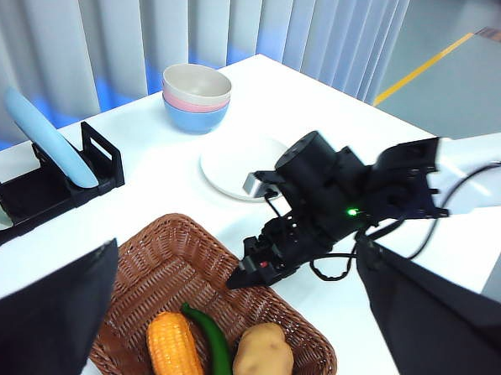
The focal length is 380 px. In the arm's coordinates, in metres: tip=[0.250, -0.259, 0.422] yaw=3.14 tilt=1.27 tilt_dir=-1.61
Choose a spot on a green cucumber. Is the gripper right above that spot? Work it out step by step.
Green cucumber: at (211, 337)
Where the gripper would land: below the picture
Offset right in the picture ≈ 0.000 m
Offset up in the picture ≈ 0.168 m
Picture right, in the arm's axes = (cos(yaw), sin(yaw)) = (cos(3.14), sin(3.14)) = (-1.000, 0.002)
Picture up, in the arm's axes = (-sin(yaw), cos(yaw)) = (-0.002, -1.000)
Move = offset right · picture right + offset up · picture up = 0.000 · (-1.000, 0.002) + 0.168 · (-0.002, -1.000) = (0.000, -0.168) m
Goal = tip + move = (0.250, -0.259) + (0.000, -0.168) = (0.250, -0.427) m
Length of the move = √(0.000² + (-0.168)²) = 0.168 m
Lined up (within 0.02 m)? 0.168 ≥ 0.02, so no
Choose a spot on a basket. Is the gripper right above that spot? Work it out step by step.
Basket: at (174, 225)
Where the gripper would land: below the picture
Offset right in the picture ≈ -0.064 m
Offset up in the picture ≈ 0.306 m
Picture right, in the arm's axes = (cos(yaw), sin(yaw)) = (cos(3.14), sin(3.14)) = (-1.000, 0.002)
Picture up, in the arm's axes = (-sin(yaw), cos(yaw)) = (-0.002, -1.000)
Move = offset right · picture right + offset up · picture up = -0.064 · (-1.000, 0.002) + 0.306 · (-0.002, -1.000) = (0.063, -0.306) m
Goal = tip + move = (0.250, -0.259) + (0.063, -0.306) = (0.313, -0.565) m
Length of the move = √(0.063² + (-0.306)²) = 0.312 m
Lined up (within 0.02 m)? 0.312 ≥ 0.02, so no
